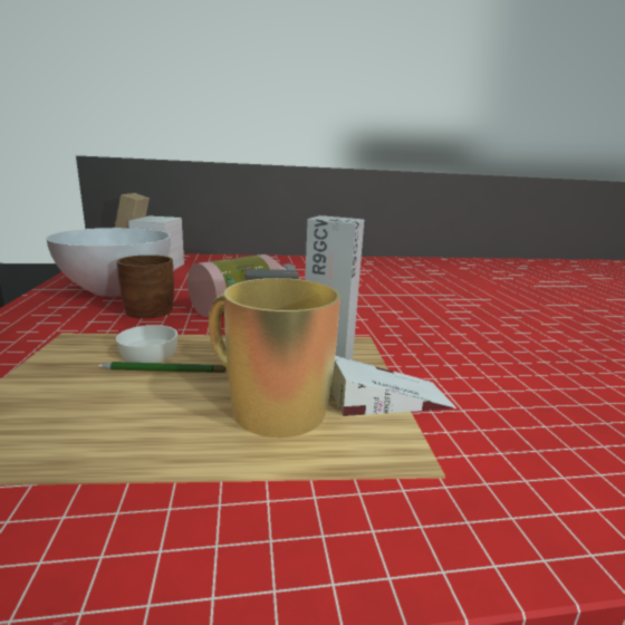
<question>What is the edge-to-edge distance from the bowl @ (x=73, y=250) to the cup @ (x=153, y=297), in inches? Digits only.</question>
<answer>0.2</answer>
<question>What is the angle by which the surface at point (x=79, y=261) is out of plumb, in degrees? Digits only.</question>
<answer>13</answer>
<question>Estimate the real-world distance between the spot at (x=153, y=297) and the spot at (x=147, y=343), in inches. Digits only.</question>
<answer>3.6</answer>
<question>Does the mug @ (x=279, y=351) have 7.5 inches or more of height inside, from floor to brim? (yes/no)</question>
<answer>No.</answer>
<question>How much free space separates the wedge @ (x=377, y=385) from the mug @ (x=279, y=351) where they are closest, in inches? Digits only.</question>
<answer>0.3</answer>
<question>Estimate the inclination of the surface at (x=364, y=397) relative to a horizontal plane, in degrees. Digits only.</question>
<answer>90</answer>
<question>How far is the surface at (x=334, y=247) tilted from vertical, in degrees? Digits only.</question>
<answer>0</answer>
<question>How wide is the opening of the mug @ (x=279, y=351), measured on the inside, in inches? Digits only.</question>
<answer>3.1</answer>
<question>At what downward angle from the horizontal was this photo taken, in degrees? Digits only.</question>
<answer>19</answer>
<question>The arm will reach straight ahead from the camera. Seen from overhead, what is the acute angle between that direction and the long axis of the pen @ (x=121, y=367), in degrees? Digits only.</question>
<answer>87</answer>
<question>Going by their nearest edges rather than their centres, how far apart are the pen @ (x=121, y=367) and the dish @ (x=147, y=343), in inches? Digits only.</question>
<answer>0.3</answer>
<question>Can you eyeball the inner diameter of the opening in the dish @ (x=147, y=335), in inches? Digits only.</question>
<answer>2.1</answer>
